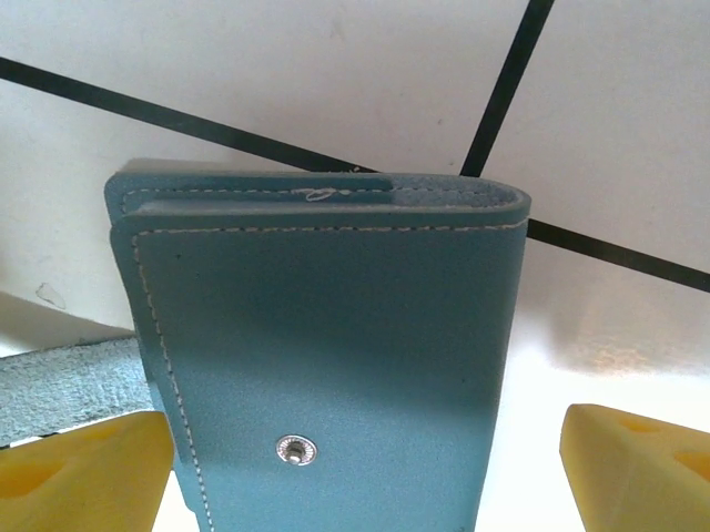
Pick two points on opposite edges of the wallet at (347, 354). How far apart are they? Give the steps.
True span ~ 6.7 cm
Edges: (140, 345), (503, 361)
Span in the image = sqrt((503 - 140)**2 + (361 - 345)**2) = 363 px
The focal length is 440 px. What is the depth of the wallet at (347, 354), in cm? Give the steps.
Distance from the camera = focal length * true span / span in the image = 440 * 6.7 / 363 = 8.1 cm
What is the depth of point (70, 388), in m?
0.107
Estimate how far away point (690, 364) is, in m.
0.103
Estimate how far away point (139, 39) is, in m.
0.078
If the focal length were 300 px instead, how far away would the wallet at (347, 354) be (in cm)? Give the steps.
Distance from the camera = focal length * true span / span in the image = 300 * 6.7 / 363 = 5.5 cm
